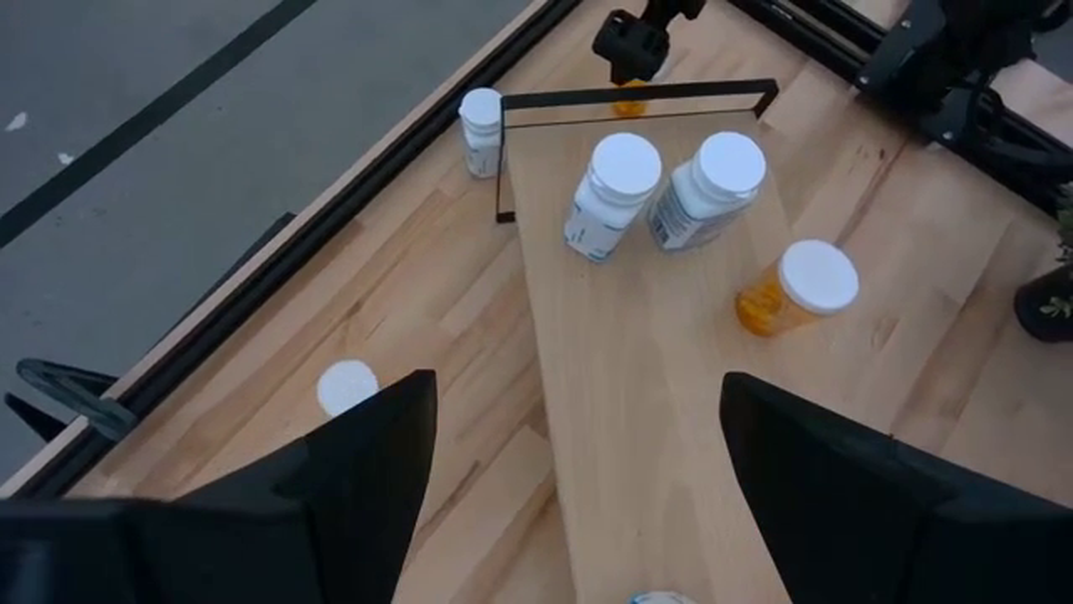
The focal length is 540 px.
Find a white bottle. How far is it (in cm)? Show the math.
Pixel: (621, 182)
Opposite edges: (584, 178), (638, 212)
Size in pixels = √((638 - 584)² + (212 - 178)²) = 64 px
Physical size ≈ 3.6 cm
Depth = focal length · physical size / size in pixels = 540 · 3.6 / 64 = 30.4 cm
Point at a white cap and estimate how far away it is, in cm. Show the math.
Pixel: (817, 274)
Opposite edges: (789, 248), (847, 306)
Size in pixels = √((847 - 789)² + (306 - 248)²) = 82 px
Physical size ≈ 4.5 cm
Depth = focal length · physical size / size in pixels = 540 · 4.5 / 82 = 29.6 cm
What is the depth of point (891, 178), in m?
0.587
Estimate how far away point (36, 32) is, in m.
1.488
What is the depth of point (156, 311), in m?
1.300
